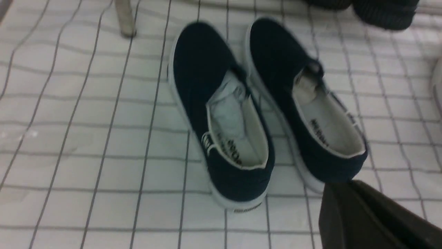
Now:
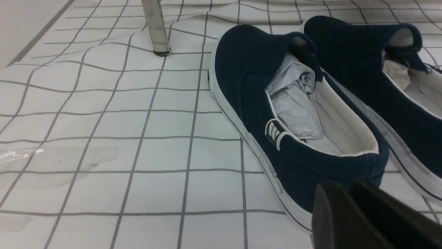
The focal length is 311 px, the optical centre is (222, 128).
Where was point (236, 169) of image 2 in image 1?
[182, 158]
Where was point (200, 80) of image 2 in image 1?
[161, 70]
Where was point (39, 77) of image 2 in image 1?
[20, 57]
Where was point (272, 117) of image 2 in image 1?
[207, 129]
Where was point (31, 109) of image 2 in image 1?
[16, 89]
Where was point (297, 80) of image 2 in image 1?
[233, 92]
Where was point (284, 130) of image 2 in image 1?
[212, 142]
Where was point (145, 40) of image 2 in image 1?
[113, 19]
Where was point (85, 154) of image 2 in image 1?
[65, 138]
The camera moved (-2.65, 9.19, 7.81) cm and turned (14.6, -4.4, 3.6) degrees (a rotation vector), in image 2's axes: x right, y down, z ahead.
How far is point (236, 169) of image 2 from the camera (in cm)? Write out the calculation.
Same point in image 1: (182, 158)
Lens distortion: small
Corrected for the turn = (182, 158) rotated by (-14.6, 4.4, -3.6) degrees = (209, 243)
Parallax in y = 243 − 169 = 74 px
Pixels from centre = 243 − 128 = 115 px
Depth = (focal length × move down − pixels from centre × move ahead) ÷ parallax = (311 × 9.19 − 115 × 7.81) ÷ 74 = (2858.09 − 898.15) ÷ 74 = 1959.94 ÷ 74 = 26.5 cm
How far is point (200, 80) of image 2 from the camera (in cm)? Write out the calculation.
Same point in image 1: (161, 70)
Lens distortion: small
Corrected for the turn = (161, 70) rotated by (-14.6, 4.4, -3.6) degrees = (185, 153)
Parallax in y = 153 − 80 = 73 px
Pixels from centre = 153 − 128 = 25 px
Depth = (focal length × move down − pixels from centre × move ahead) ÷ parallax = (311 × 9.19 − 25 × 7.81) ÷ 73 = (2858.09 − 195.25) ÷ 73 = 2662.84 ÷ 73 = 36.5 cm
